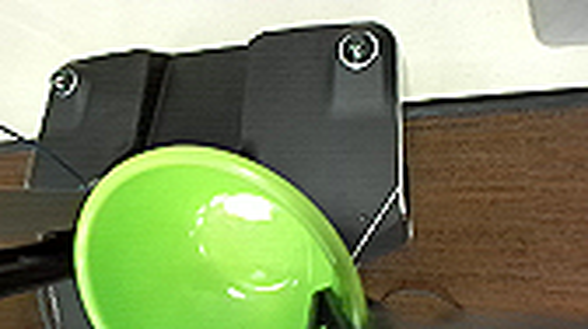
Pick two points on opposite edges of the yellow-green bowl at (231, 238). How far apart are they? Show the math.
Physical size ≈ 11.7 cm
Opposite edges: (75, 238), (341, 238)
Size in the image = 341 − 75 = 266 px
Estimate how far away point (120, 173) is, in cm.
14.0
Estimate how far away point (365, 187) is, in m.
0.41
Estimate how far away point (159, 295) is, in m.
0.15
